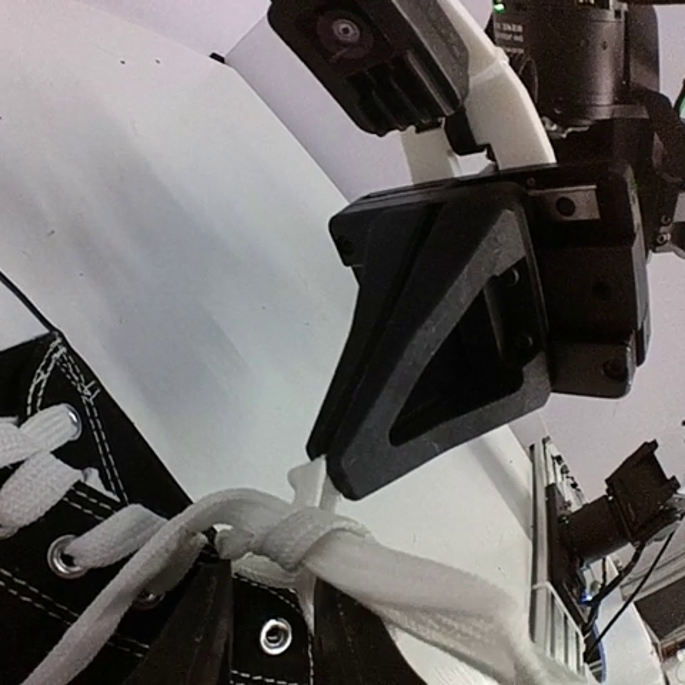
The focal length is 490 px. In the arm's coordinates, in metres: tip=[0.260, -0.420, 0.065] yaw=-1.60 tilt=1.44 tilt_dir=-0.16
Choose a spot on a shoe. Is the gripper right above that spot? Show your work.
Shoe: pixel (13, 527)
Spot straight below the gripper: (266, 585)
Error right in the picture ≈ -0.052 m
Error up in the picture ≈ -0.005 m (as if seen from straight overhead; perspective puts the point's pixel above the landing spot)
Picture right, in the arm's axes = (cos(yaw), sin(yaw)) = (cos(-1.60), sin(-1.60)) = (-0.029, -1.000)
Picture up, in the arm's axes = (-sin(yaw), cos(yaw)) = (1.000, -0.029)
Move = error right · picture right + error up · picture up = -0.052 · (-0.029, -1.000) + (-0.005) · (1.000, -0.029) = (-0.003, 0.052) m
Goal = tip + move = (0.260, -0.420) + (-0.003, 0.052) = (0.257, -0.368) m
Length of the move = √((-0.003)² + 0.052²) = 0.052 m
Lined up (within 0.02 m)? 0.052 ≥ 0.02, so no
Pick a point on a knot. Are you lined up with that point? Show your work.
Knot: pixel (286, 543)
Spot straight below the gripper: (266, 585)
Error right in the picture ≈ -0.013 m (as if seen from straight overhead; perspective puts the point's pixel right of the landing spot)
Error up in the picture ≈ -0.002 m
Picture right, in the arm's axes = (cos(yaw), sin(yaw)) = (cos(-1.60), sin(-1.60)) = (-0.029, -1.000)
Picture up, in the arm's axes = (-sin(yaw), cos(yaw)) = (1.000, -0.029)
Move = error right · picture right + error up · picture up = -0.013 · (-0.029, -1.000) + (-0.002) · (1.000, -0.029) = (-0.002, 0.013) m
Goal = tip + move = (0.260, -0.420) + (-0.002, 0.013) = (0.258, -0.407) m
Length of the move = √((-0.002)² + 0.013²) = 0.013 m
Lined up (within 0.02 m)? 0.013 < 0.02, so yes
